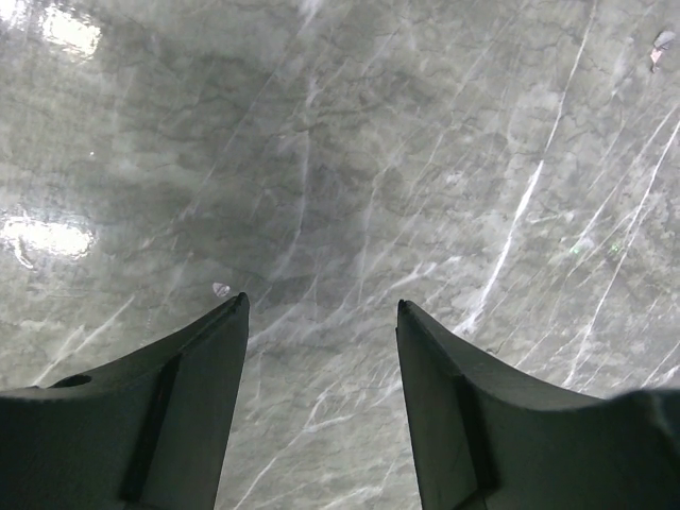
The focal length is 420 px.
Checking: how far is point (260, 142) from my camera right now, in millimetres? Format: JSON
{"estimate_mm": 159}
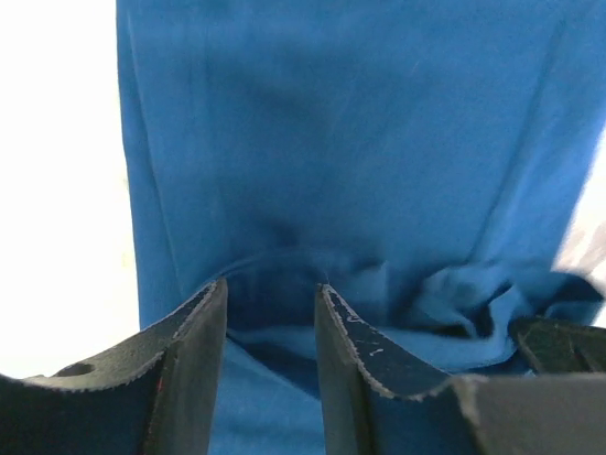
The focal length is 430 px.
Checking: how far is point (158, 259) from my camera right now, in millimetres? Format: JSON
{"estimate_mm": 181}
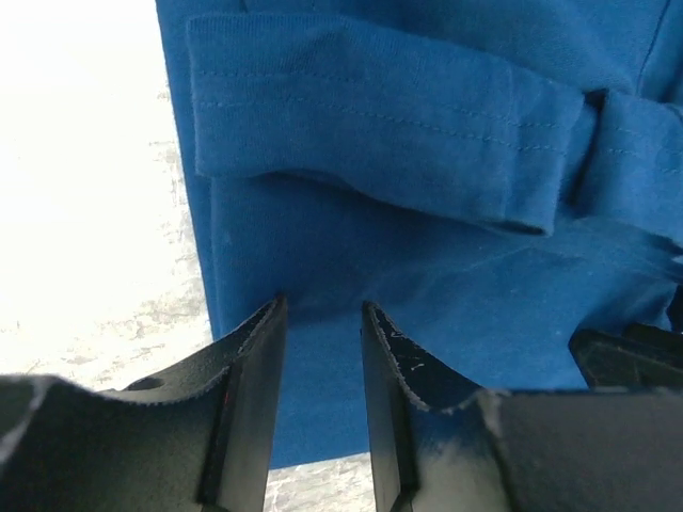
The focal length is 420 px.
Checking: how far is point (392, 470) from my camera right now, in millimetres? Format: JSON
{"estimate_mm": 68}
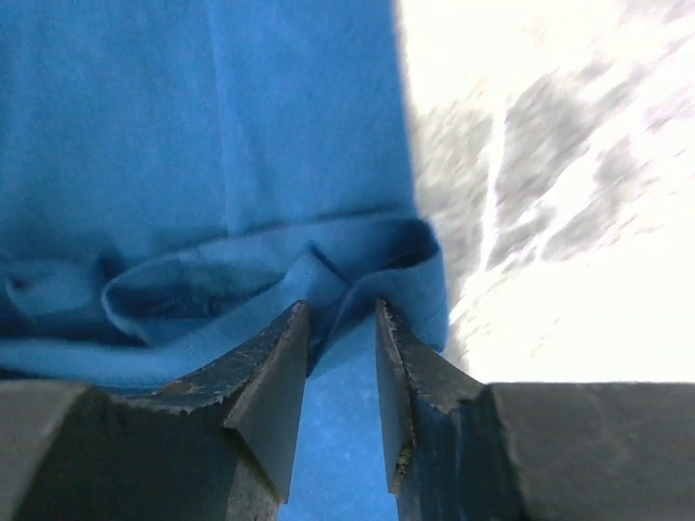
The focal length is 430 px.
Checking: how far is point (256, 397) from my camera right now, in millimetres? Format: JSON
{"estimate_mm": 80}
